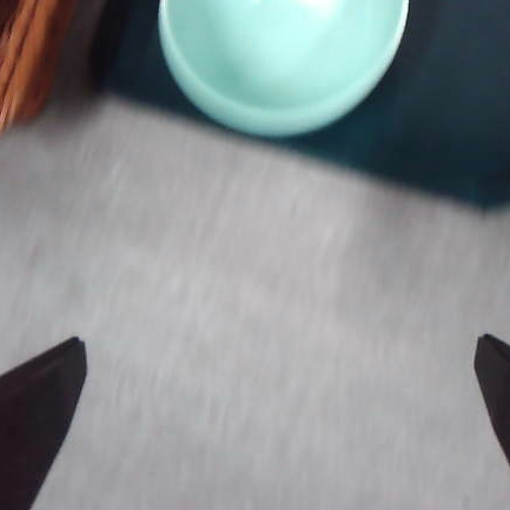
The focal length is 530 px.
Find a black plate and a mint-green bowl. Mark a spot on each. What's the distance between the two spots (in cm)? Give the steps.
Black plate: pixel (507, 99), depth ≈ 28.9 cm
Mint-green bowl: pixel (285, 31), depth ≈ 30.7 cm
Difference across the image ≈ 12.8 cm
Depth difference = 30.7 - 28.9 = 1.8 cm
Straight-line distance = sqrt(difference across the image^2 + depth difference^2) = sqrt(12.8^2 + 1.8^2) = 12.9 cm
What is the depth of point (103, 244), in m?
0.32
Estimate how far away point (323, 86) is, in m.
0.29
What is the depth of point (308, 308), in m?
0.30
